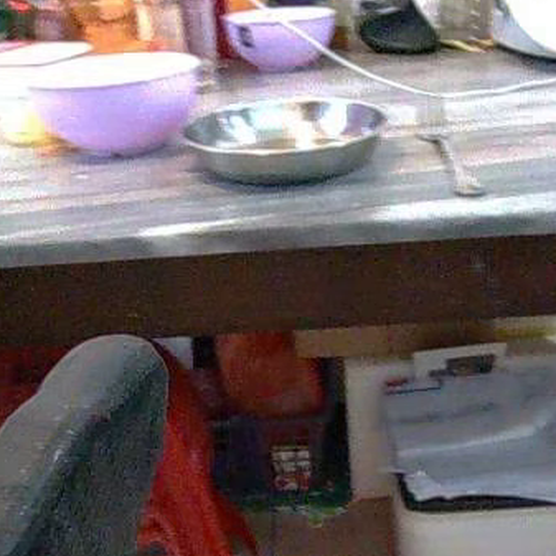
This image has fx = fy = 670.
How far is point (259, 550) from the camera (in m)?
1.092
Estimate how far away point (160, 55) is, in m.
0.591
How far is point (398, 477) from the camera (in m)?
0.879
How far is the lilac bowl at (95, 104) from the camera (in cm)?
50.1
